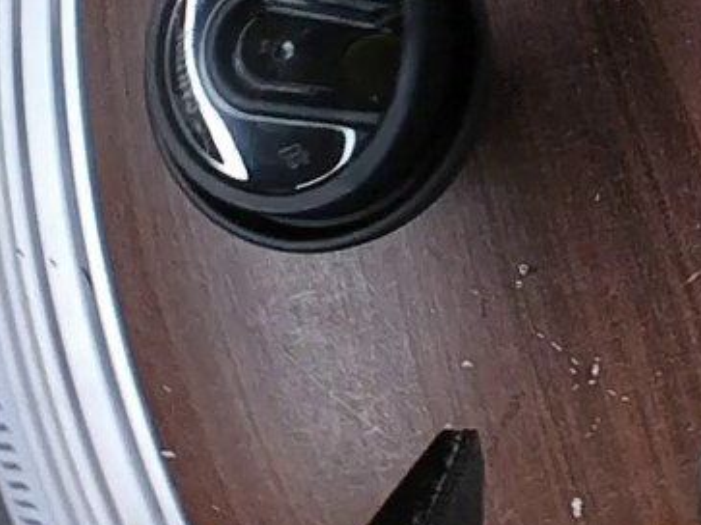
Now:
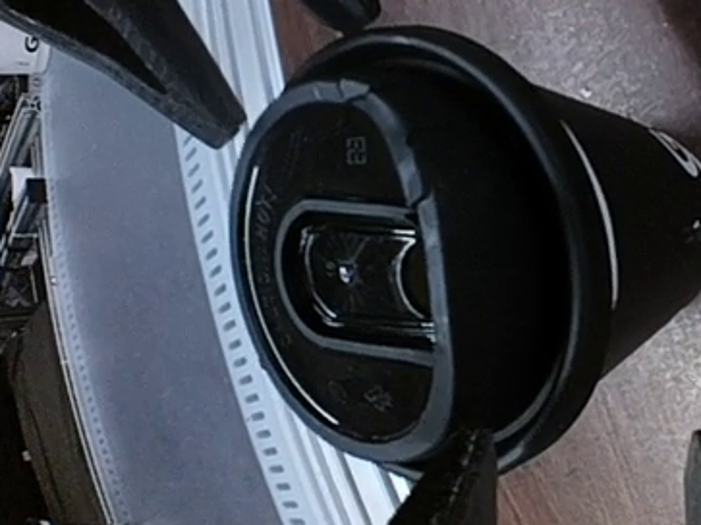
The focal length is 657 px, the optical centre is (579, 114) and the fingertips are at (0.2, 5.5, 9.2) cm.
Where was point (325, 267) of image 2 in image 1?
[259, 44]
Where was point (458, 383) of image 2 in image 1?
[399, 131]
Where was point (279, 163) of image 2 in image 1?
out of view
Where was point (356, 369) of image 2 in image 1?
[272, 129]
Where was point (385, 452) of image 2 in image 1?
[284, 204]
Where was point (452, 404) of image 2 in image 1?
[388, 150]
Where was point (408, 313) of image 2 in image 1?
[343, 87]
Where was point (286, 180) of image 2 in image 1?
out of view
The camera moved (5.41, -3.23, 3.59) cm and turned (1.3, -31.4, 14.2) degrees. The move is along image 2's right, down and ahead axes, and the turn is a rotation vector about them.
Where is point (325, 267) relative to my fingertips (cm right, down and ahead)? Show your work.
Same point in image 1: (259, 44)
Lens distortion: large, but it has little effect on this depth
Corrected for the turn = (259, 44) rotated by (-1.3, 31.4, -14.2) degrees = (634, 95)
Shift in x = 634 - 325 = 309 px
Pixels from centre = 634 - 579 = 55 px
Depth = (focal length · move right - pixels from centre · move ahead) / shift = (657 · 5.41 - 55 · 3.59) / 309 = (3554.37 - 197.45) / 309 = 3356.92 / 309 = 10.9 cm
Right of the camera ≈ -4.5 cm
Down from the camera ≈ 2.7 cm
Offset = (right, down, depth) - fingertips = (-4.5, 2.7, 10.9) - (0.2, 5.5, 9.2) = (-4.7, -2.8, 1.7) cm
Between the fingers? no
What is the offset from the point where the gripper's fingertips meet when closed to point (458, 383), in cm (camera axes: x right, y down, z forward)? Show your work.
Same point in image 1: (399, 131)
Lens distortion: large, but it has little effect on this depth
Corrected for the turn = (399, 131) rotated by (-1.3, 31.4, -14.2) degrees = (776, 145)
Shift in x = 776 - 458 = 318 px
Pixels from centre = 776 - 579 = 197 px
Depth = (focal length · move right - pixels from centre · move ahead) / shift = (657 · 5.41 - 197 · 3.59) / 318 = (3554.37 - 707.23) / 318 = 2847.14 / 318 = 9.0 cm
Right of the camera ≈ -1.8 cm
Down from the camera ≈ 3.9 cm
Offset = (right, down, depth) - fingertips = (-1.8, 3.9, 9.0) - (0.2, 5.5, 9.2) = (-2.0, -1.6, -0.2) cm
Between the fingers? maybe
